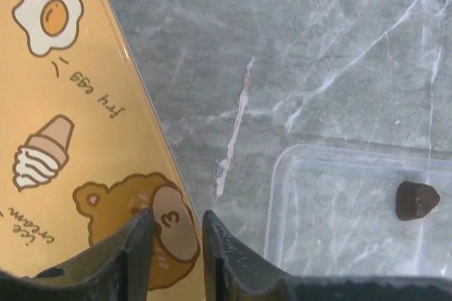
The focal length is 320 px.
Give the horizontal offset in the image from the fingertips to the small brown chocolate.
0.190 meters to the right

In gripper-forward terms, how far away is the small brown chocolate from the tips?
approximately 0.068 meters

